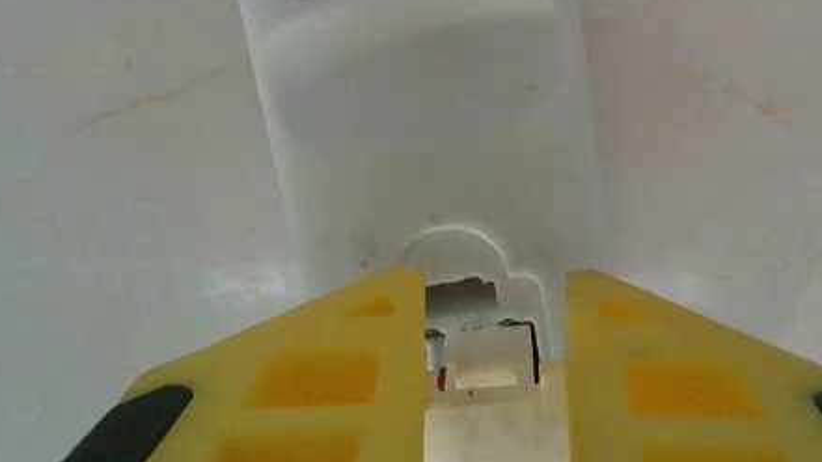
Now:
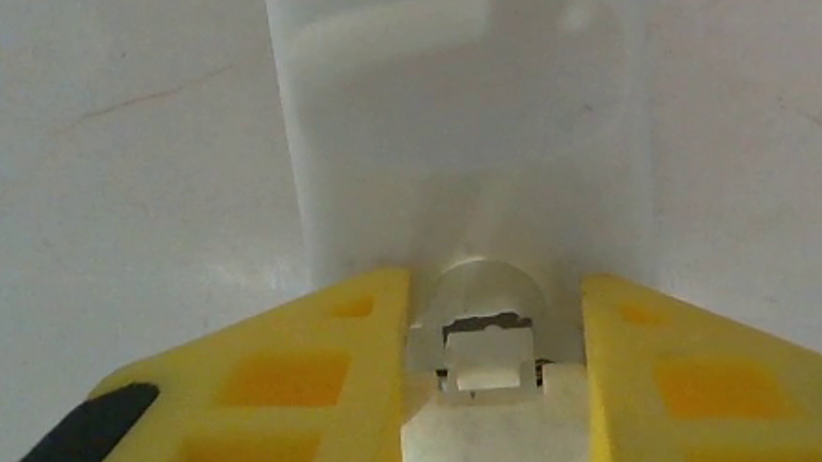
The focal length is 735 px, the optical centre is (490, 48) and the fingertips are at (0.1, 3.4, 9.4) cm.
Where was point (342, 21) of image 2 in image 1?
[306, 22]
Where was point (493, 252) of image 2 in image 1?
[455, 221]
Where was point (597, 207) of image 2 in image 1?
[548, 188]
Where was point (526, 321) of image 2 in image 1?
[489, 284]
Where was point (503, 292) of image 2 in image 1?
[467, 258]
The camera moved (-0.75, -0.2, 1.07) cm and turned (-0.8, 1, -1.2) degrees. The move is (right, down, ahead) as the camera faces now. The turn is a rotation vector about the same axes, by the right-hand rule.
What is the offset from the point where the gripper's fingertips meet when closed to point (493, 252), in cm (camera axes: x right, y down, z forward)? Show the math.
In image 1: (455, 221)
Lens distortion: small
With the camera's turn undone = (455, 221) rotated by (0.8, -1, 1.2) degrees = (439, 209)
Disparity in x = 439 - 493 = -54 px
Pixels from centre = 439 - 490 = -51 px
Depth = (focal length * move right - pixels from centre * move ahead) / disparity = (735 * (-0.75) - (-51) * 1.07) / (-54) = (-551.25 - (-54.57)) / (-54) = -496.68 / (-54) = 9.2 cm
Right of the camera = (x - centre x) * depth / focal length = (493 - 490) * 9.2 / 735 = 0.0 cm
Down from the camera = (y - centre y) * depth / focal length = (252 - 48) * 9.2 / 735 = 2.6 cm
From the fingertips = (right, down, depth) - fingertips = (0.0, 2.6, 9.2) - (0.1, 3.4, 9.4) = (-0.1, -0.8, -0.2) cm
Between the fingers? yes
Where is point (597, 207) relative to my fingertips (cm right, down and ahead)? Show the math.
In image 1: (548, 188)
Lens distortion: small
With the camera's turn undone = (548, 188) rotated by (0.8, -1, 1.2) degrees = (532, 178)
Disparity in x = 532 - 597 = -65 px
Pixels from centre = 532 - 490 = 42 px
Depth = (focal length * move right - pixels from centre * move ahead) / disparity = (735 * (-0.75) - 42 * 1.07) / (-65) = (-551.25 - 44.94) / (-65) = -596.19 / (-65) = 9.2 cm
Right of the camera = (x - centre x) * depth / focal length = (597 - 490) * 9.2 / 735 = 1.3 cm
Down from the camera = (y - centre y) * depth / focal length = (207 - 48) * 9.2 / 735 = 2.0 cm
From the fingertips = (right, down, depth) - fingertips = (1.3, 2.0, 9.2) - (0.1, 3.4, 9.4) = (1.2, -1.4, -0.2) cm
Between the fingers? maybe
